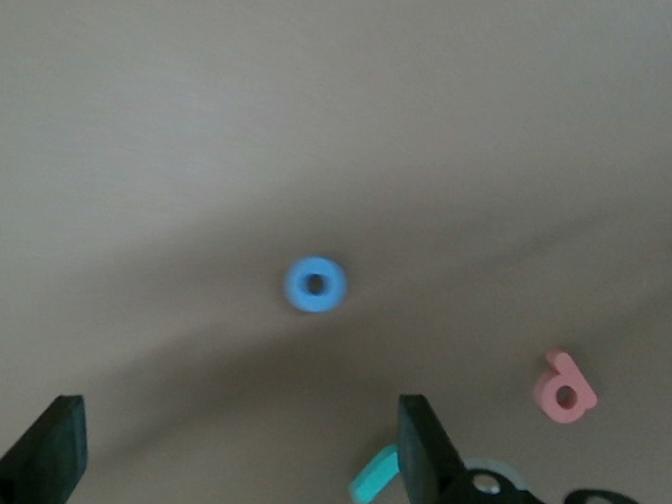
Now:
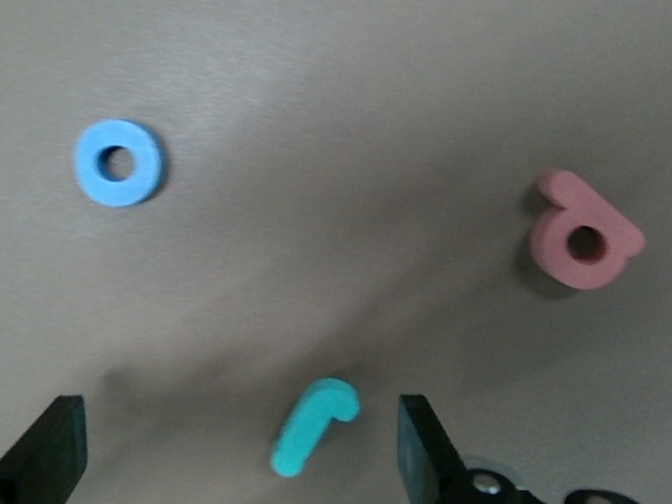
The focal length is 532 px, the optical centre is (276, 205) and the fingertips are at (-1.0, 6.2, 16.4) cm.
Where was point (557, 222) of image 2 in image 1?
[553, 380]
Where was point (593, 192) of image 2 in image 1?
[576, 368]
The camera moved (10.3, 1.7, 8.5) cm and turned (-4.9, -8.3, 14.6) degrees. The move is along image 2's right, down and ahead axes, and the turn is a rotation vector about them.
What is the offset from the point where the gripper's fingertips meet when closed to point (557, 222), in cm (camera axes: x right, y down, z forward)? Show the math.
In image 1: (553, 380)
Lens distortion: small
With the camera's turn undone = (553, 380) rotated by (4.9, 8.3, -14.6) degrees = (686, 255)
Parallax in x = 686 - 557 = 129 px
Pixels from centre = 686 - 276 = 410 px
Depth = (focal length * move right - pixels from centre * move ahead) / parallax = (532 * 10.3 - 410 * 8.5) / 129 = (5479.6 - 3485) / 129 = 1994.6 / 129 = 15.5 cm
Right of the camera = (x - centre x) * depth / focal length = (557 - 276) * 15.5 / 532 = 8.2 cm
Down from the camera = (y - centre y) * depth / focal length = (222 - 205) * 15.5 / 532 = 0.5 cm
Offset = (right, down, depth) - fingertips = (8.2, 0.5, 15.5) - (-1.0, 6.2, 16.4) = (9.2, -5.7, -0.9) cm
Between the fingers? no
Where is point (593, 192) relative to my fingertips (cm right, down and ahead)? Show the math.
In image 1: (576, 368)
Lens distortion: small
With the camera's turn undone = (576, 368) rotated by (4.9, 8.3, -14.6) degrees = (710, 237)
Parallax in x = 710 - 593 = 117 px
Pixels from centre = 710 - 276 = 434 px
Depth = (focal length * move right - pixels from centre * move ahead) / parallax = (532 * 10.3 - 434 * 8.5) / 117 = (5479.6 - 3689) / 117 = 1790.6 / 117 = 15.3 cm
Right of the camera = (x - centre x) * depth / focal length = (593 - 276) * 15.3 / 532 = 9.1 cm
Down from the camera = (y - centre y) * depth / focal length = (192 - 205) * 15.3 / 532 = -0.4 cm
Offset = (right, down, depth) - fingertips = (9.1, -0.4, 15.3) - (-1.0, 6.2, 16.4) = (10.1, -6.6, -1.1) cm
Between the fingers? no
